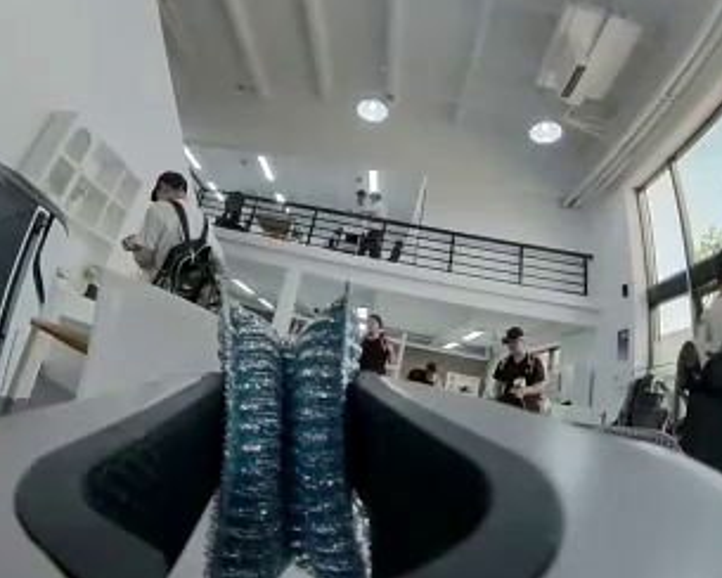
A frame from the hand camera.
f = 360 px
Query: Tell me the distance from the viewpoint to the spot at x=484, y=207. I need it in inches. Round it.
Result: about 223in
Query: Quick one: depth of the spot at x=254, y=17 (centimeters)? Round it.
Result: about 443cm
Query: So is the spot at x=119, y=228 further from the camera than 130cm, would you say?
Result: yep
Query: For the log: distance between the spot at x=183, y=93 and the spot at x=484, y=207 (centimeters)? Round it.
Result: about 596cm
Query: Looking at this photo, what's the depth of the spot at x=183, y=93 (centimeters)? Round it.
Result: about 563cm
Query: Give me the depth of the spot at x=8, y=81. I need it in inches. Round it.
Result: about 49in
